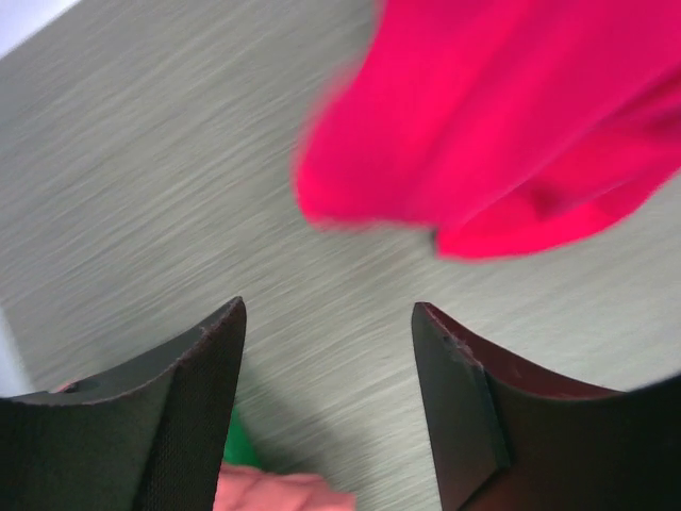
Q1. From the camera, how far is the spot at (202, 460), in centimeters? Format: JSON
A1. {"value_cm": 10.0}

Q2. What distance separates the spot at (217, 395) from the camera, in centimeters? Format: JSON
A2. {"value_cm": 11.3}

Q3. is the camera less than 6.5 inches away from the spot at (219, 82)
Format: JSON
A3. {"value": false}

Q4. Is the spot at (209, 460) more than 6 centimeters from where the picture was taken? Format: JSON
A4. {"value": true}

